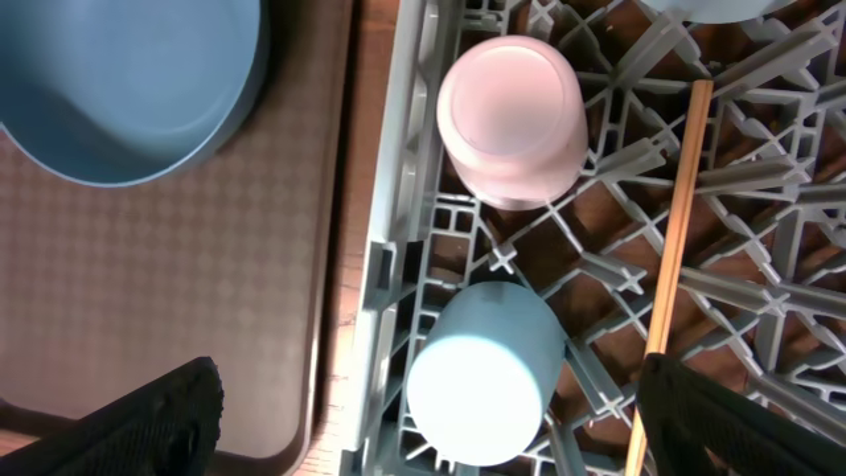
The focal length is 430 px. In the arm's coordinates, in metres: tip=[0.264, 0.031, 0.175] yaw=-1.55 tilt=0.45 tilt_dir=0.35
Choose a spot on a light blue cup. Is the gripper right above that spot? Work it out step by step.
Light blue cup: at (483, 377)
Spot straight below the gripper: (460, 300)
Gap right in the picture ≈ 0.013 m
Gap up in the picture ≈ -0.024 m
Picture right, in the arm's axes = (cos(yaw), sin(yaw)) = (cos(-1.55), sin(-1.55)) = (0.021, -1.000)
Picture up, in the arm's axes = (-sin(yaw), cos(yaw)) = (1.000, 0.021)
Move = gap right * picture right + gap up * picture up = 0.013 * (0.021, -1.000) + (-0.024) * (1.000, 0.021) = (-0.024, -0.014) m
New position = tip + move = (0.264, 0.031) + (-0.024, -0.014) = (0.240, 0.017) m
Distance to move = sqrt((-0.024)^2 + (-0.014)^2) = 0.028 m
Lined up (within 0.02 m)? 0.028 >= 0.02, so no
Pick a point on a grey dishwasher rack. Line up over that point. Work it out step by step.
Grey dishwasher rack: at (395, 198)
Spot straight below the gripper: (460, 300)
Gap right in the picture ≈ -0.025 m
Gap up in the picture ≈ 0.051 m
Picture right, in the arm's axes = (cos(yaw), sin(yaw)) = (cos(-1.55), sin(-1.55)) = (0.021, -1.000)
Picture up, in the arm's axes = (-sin(yaw), cos(yaw)) = (1.000, 0.021)
Move = gap right * picture right + gap up * picture up = -0.025 * (0.021, -1.000) + 0.051 * (1.000, 0.021) = (0.050, 0.026) m
New position = tip + move = (0.264, 0.031) + (0.050, 0.026) = (0.314, 0.057) m
Distance to move = sqrt(0.050^2 + 0.026^2) = 0.056 m
Lined up before the move (within 0.02 m)? 0.056 >= 0.02, so no
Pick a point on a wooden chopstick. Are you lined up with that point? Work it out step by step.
Wooden chopstick: at (674, 238)
Spot straight below the gripper: (460, 300)
Gap right in the picture ≈ 0.116 m
Gap up in the picture ≈ 0.033 m
Picture right, in the arm's axes = (cos(yaw), sin(yaw)) = (cos(-1.55), sin(-1.55)) = (0.021, -1.000)
Picture up, in the arm's axes = (-sin(yaw), cos(yaw)) = (1.000, 0.021)
Move = gap right * picture right + gap up * picture up = 0.116 * (0.021, -1.000) + 0.033 * (1.000, 0.021) = (0.035, -0.115) m
New position = tip + move = (0.264, 0.031) + (0.035, -0.115) = (0.299, -0.084) m
Distance to move = sqrt(0.035^2 + (-0.115)^2) = 0.120 m
Lined up (within 0.02 m)? 0.120 >= 0.02, so no
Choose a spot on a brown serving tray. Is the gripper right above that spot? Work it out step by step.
Brown serving tray: at (157, 291)
Spot straight below the gripper: (460, 300)
Gap right in the picture ≈ -0.227 m
Gap up in the picture ≈ -0.008 m (as if seen from straight overhead; perspective puts the point's pixel above the landing spot)
Picture right, in the arm's axes = (cos(yaw), sin(yaw)) = (cos(-1.55), sin(-1.55)) = (0.021, -1.000)
Picture up, in the arm's axes = (-sin(yaw), cos(yaw)) = (1.000, 0.021)
Move = gap right * picture right + gap up * picture up = -0.227 * (0.021, -1.000) + (-0.008) * (1.000, 0.021) = (-0.013, 0.227) m
New position = tip + move = (0.264, 0.031) + (-0.013, 0.227) = (0.251, 0.258) m
Distance to move = sqrt((-0.013)^2 + 0.227^2) = 0.227 m
Lined up (within 0.02 m)? 0.227 >= 0.02, so no
